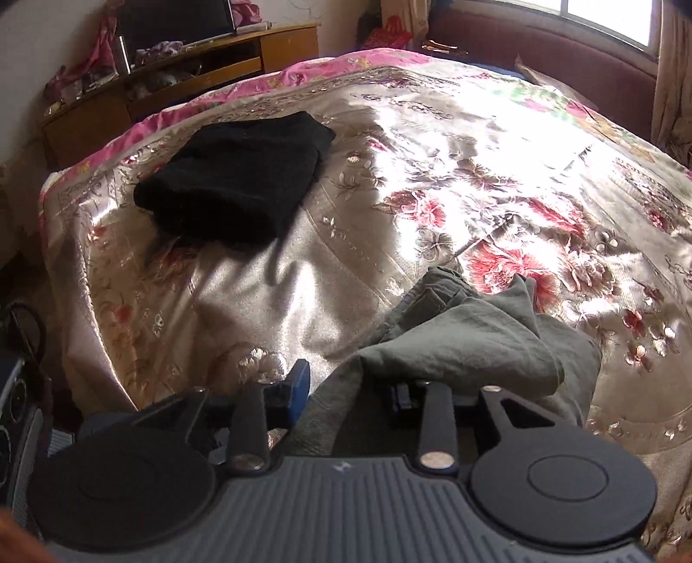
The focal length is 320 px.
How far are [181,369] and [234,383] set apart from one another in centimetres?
6.0

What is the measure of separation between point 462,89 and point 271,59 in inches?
39.30

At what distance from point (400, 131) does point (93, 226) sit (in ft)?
1.642

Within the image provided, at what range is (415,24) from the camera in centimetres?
165.3

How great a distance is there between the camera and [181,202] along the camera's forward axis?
312 millimetres

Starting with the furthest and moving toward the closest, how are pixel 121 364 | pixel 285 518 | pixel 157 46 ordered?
1. pixel 157 46
2. pixel 121 364
3. pixel 285 518

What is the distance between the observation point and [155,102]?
3.192 ft

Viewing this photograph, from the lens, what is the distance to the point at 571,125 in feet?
1.974

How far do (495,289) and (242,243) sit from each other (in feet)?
0.838

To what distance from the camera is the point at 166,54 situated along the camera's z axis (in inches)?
38.21

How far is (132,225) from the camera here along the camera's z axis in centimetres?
37.6

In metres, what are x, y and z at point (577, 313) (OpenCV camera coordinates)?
(0.233, 0.024, 0.254)

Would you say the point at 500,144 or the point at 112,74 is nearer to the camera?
the point at 500,144

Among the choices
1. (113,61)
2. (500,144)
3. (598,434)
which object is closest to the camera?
(598,434)

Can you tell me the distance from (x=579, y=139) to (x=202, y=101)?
98.8 cm

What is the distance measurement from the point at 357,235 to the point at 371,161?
0.145 meters

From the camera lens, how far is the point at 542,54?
1.318 metres

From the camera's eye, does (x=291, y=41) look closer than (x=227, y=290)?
No

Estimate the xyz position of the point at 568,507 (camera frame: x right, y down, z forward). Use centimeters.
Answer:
(4.0, 3.9, 3.6)

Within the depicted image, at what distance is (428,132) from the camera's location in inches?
19.62

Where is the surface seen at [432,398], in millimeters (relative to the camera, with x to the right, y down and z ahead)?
(25, 30, 83)

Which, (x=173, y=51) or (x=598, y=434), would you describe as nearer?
(x=598, y=434)

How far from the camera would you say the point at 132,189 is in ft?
1.492
